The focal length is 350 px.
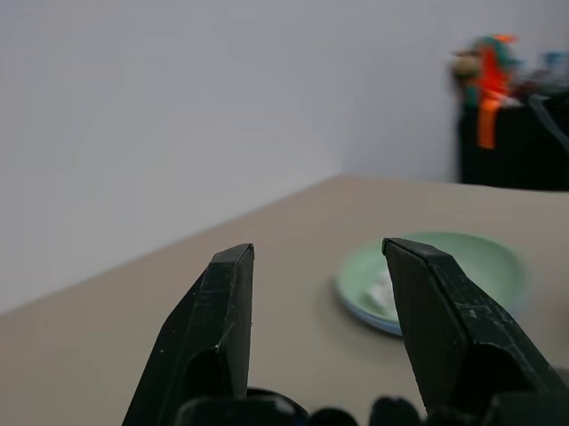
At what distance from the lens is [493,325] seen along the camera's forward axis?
6.3 centimetres

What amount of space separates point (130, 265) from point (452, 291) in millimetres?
595

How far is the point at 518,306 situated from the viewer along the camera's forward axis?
322mm

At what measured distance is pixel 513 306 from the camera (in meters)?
0.32

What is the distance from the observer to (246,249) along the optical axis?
94mm

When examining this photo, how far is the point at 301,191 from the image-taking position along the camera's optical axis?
81.6 centimetres

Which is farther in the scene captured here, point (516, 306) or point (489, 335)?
point (516, 306)

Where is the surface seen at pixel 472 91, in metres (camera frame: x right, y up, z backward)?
(0.625, 0.416, -1.166)

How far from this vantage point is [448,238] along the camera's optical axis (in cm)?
43.2

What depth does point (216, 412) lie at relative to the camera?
0.179 feet

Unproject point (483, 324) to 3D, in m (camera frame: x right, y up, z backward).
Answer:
(0.035, -0.020, -0.063)

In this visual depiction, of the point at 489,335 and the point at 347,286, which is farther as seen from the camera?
the point at 347,286

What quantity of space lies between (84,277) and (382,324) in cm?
46.5

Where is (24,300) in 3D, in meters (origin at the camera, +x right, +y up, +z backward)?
(-0.380, -0.124, -0.501)

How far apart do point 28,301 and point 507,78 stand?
1390 millimetres

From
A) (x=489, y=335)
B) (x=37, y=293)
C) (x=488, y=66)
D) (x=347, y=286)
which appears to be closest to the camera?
(x=489, y=335)

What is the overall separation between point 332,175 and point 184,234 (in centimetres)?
39.0

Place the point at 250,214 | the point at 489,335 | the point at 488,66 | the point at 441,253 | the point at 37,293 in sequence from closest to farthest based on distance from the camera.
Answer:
the point at 489,335 → the point at 441,253 → the point at 37,293 → the point at 250,214 → the point at 488,66

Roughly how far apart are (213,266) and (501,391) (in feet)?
0.20

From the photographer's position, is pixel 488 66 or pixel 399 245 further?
pixel 488 66

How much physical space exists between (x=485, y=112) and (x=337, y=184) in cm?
67.8

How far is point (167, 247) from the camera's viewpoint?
0.63 m

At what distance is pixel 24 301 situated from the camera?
50.2 centimetres
